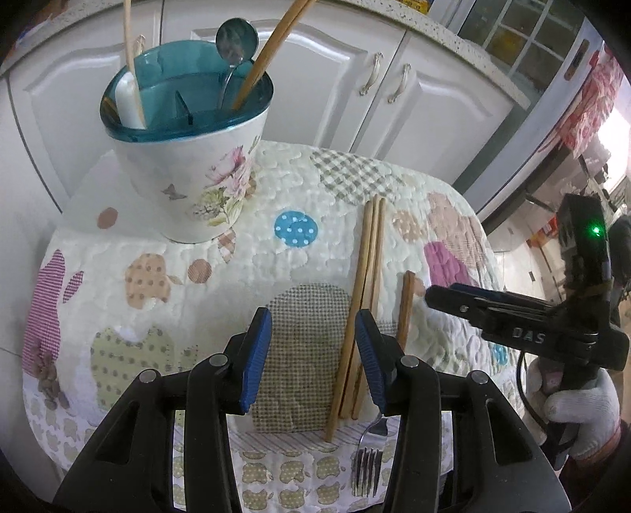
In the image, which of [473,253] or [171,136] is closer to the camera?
[171,136]

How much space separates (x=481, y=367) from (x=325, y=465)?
19.2 centimetres

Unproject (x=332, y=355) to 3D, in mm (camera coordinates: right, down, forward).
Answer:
(15, 74, 176)

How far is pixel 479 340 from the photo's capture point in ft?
0.709

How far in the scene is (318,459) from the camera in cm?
13.0

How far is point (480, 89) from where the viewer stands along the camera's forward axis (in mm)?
393

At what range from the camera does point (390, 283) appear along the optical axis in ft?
0.735

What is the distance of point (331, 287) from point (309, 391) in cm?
8.8

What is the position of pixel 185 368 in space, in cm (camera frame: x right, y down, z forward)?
(-8.9, 7.8, 14.2)

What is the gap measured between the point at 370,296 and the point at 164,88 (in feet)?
0.839

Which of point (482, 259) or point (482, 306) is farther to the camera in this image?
point (482, 259)

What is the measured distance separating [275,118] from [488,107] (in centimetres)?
58.1

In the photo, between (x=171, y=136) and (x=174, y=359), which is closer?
(x=171, y=136)

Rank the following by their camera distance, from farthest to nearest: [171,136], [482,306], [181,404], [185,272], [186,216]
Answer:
[185,272]
[186,216]
[482,306]
[171,136]
[181,404]

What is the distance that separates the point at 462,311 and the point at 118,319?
257 mm

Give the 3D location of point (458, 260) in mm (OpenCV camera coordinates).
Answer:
(185, 3, 269)

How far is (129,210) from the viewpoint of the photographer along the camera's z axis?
19.0 centimetres

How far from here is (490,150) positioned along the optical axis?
579 mm

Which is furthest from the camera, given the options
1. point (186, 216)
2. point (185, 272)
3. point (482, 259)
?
point (482, 259)

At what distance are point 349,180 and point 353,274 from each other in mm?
128

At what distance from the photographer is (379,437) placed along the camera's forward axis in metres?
0.147

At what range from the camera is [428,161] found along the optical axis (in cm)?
63.4

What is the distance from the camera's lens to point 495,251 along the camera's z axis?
3.781ft
